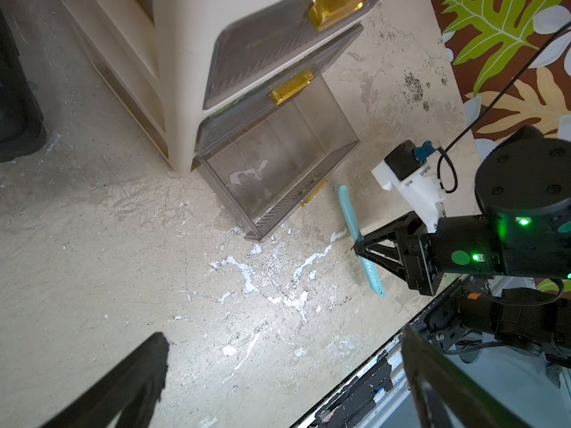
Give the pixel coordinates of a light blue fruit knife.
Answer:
(349,213)

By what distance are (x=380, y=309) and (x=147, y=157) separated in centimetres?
39.8

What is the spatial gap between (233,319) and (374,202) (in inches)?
11.14

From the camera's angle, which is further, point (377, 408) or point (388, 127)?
point (388, 127)

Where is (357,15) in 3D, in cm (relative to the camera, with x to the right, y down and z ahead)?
(5.5, -14.2, 18.0)

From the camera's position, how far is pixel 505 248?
0.202 meters

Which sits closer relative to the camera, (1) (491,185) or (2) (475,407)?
(2) (475,407)

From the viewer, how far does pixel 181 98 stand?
0.128 metres

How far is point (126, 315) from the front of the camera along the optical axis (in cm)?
25.6

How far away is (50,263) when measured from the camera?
0.235m

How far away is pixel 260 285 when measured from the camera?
1.043 feet

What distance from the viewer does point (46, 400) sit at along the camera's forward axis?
0.226 metres

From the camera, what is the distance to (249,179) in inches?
12.78

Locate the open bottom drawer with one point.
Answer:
(332, 163)

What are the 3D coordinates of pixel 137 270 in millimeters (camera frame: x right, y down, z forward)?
(-161, 57, 264)

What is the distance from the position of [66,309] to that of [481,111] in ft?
2.828

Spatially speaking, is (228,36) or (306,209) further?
(306,209)

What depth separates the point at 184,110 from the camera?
13.7 centimetres

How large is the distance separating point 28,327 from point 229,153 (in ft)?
0.842
